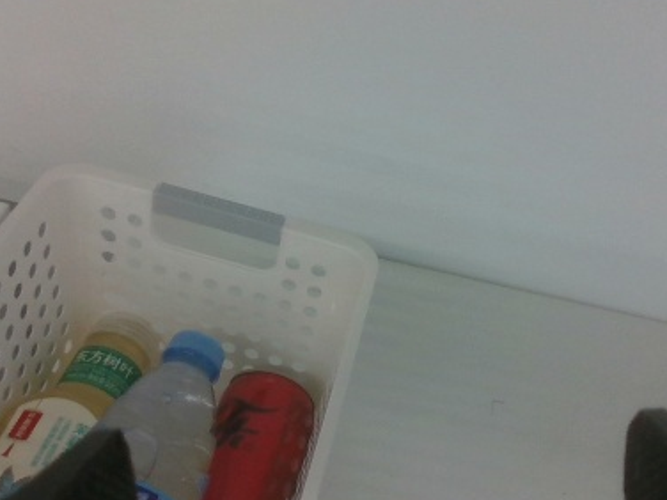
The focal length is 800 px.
Measured in 3D, the distance from the point at (664,325) to the point at (215,376) is 39.5 cm.
The dustbin near (325,335) sits 47.6 cm from the camera.
The z-distance from the camera to the point at (233,126) is 60.3 cm.
